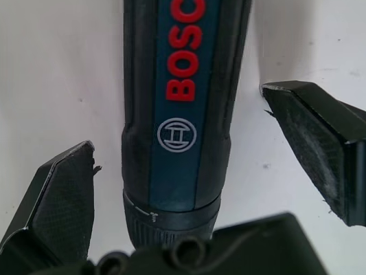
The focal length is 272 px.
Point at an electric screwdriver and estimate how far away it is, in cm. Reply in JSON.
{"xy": [191, 77], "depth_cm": 7.0}
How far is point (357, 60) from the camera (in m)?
0.096
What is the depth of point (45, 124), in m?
0.119
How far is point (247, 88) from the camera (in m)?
0.103
